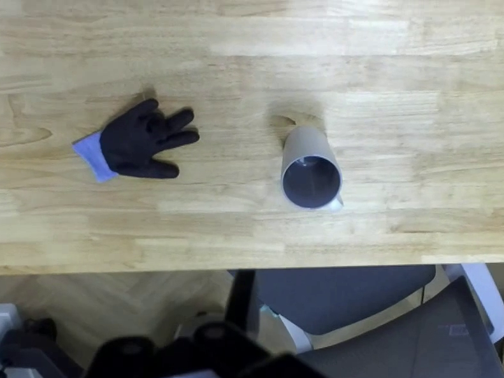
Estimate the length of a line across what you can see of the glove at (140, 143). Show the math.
Physical size ≈ 11.2 cm
Edge pixels: (123, 114), (162, 178)
Size in pixels = √((162 − 123)² + (178 − 114)²) = 75 px
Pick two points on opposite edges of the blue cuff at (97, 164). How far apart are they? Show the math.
Physical size ≈ 7.2 cm
Edge pixels: (85, 137), (105, 181)
Size in pixels = √((105 − 85)² + (181 − 137)²) = 48 px
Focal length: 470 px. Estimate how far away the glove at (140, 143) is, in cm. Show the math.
Distance from the camera = focal length × physical size ÷ size in pixels = 470 × 11.2 ÷ 75 = 70.2 cm
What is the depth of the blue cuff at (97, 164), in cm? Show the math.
Distance from the camera = focal length × physical size ÷ size in pixels = 470 × 7.2 ÷ 48 = 70.5 cm
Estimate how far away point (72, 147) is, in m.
0.726
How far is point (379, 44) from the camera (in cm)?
66.5
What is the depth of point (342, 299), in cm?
120.3
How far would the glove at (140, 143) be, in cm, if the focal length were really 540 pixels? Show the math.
Distance from the camera = focal length × physical size ÷ size in pixels = 540 × 11.2 ÷ 75 = 80.6 cm
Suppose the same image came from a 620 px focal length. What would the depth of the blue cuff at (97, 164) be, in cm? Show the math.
Distance from the camera = focal length × physical size ÷ size in pixels = 620 × 7.2 ÷ 48 = 93.0 cm
